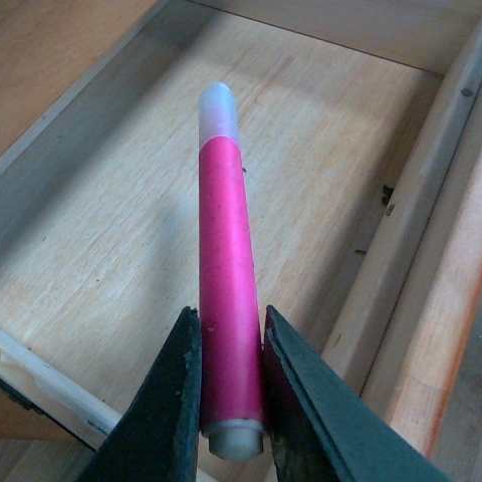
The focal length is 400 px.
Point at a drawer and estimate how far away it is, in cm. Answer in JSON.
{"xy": [57, 273], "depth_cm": 25.8}
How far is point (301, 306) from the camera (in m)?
0.236
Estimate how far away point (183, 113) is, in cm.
31.5
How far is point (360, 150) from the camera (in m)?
0.284
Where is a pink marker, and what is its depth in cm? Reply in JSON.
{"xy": [231, 422], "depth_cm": 7.9}
